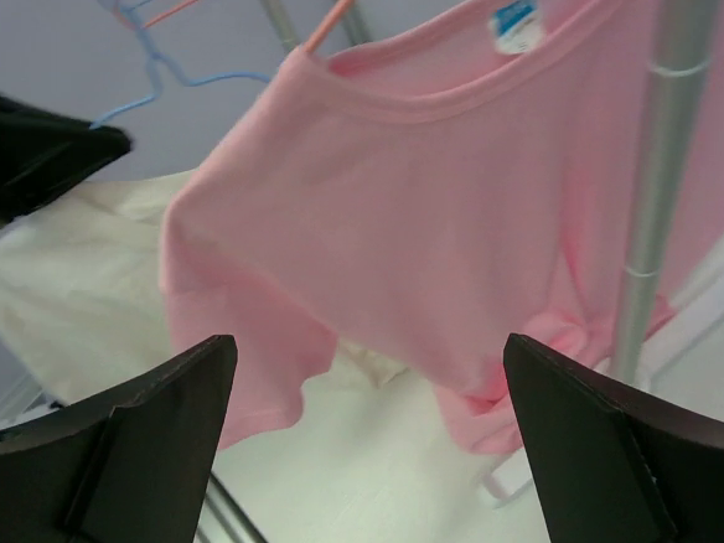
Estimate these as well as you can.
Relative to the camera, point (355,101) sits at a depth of 22.4 centimeters.
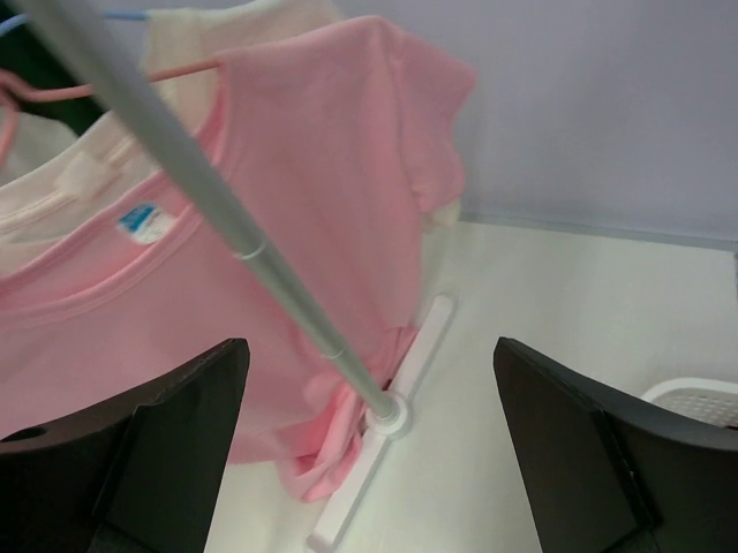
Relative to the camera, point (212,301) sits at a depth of 33.2 centimeters.
